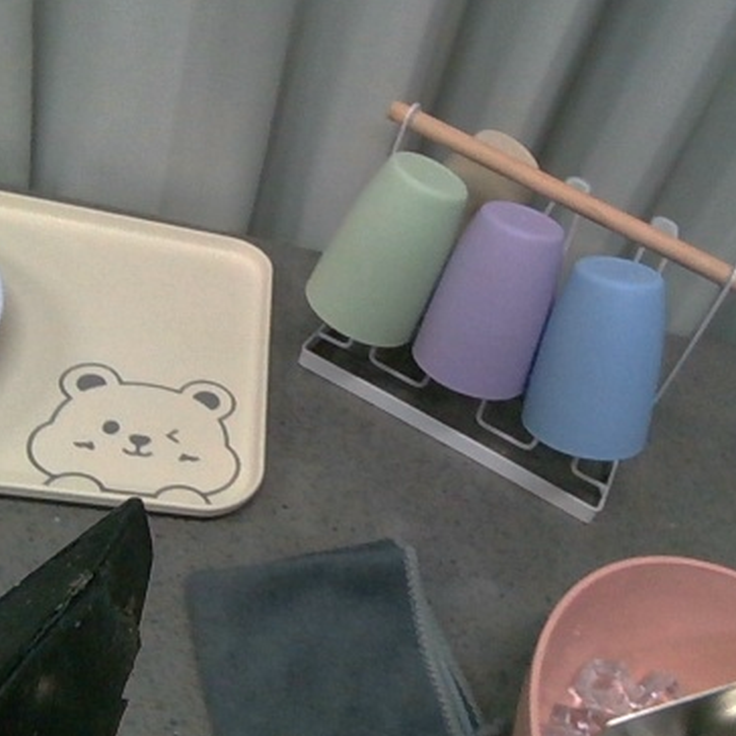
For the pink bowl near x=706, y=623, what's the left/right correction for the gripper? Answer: That's 14.5 cm right.
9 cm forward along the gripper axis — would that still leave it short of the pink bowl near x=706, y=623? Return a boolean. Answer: true
